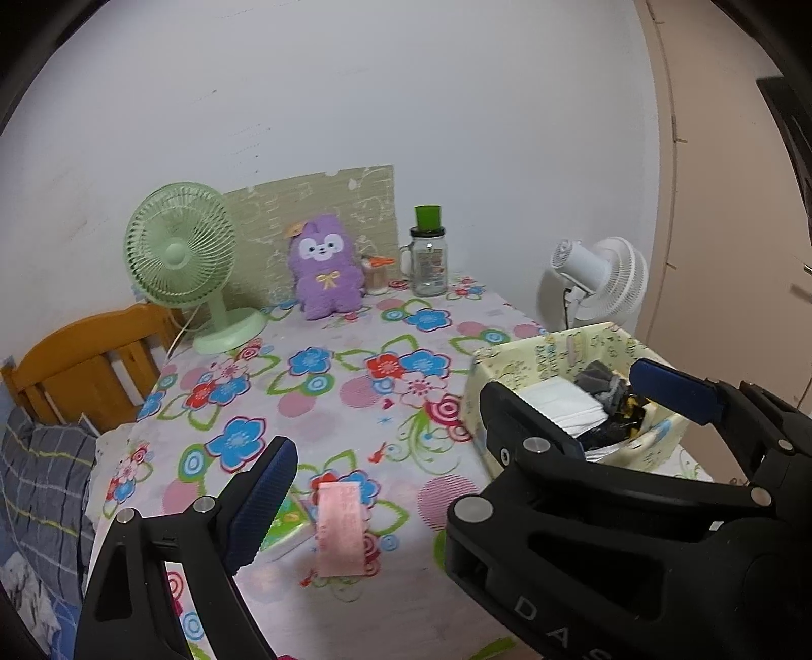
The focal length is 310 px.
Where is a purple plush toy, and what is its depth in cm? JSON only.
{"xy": [324, 269], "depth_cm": 57.4}
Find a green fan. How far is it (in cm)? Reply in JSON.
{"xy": [184, 264], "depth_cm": 38.3}
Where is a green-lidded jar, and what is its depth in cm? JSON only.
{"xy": [429, 259], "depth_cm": 60.8}
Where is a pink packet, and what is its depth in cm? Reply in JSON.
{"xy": [340, 527], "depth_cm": 23.3}
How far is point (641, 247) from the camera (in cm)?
96.0
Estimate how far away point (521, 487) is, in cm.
6.4
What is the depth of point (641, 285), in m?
0.622
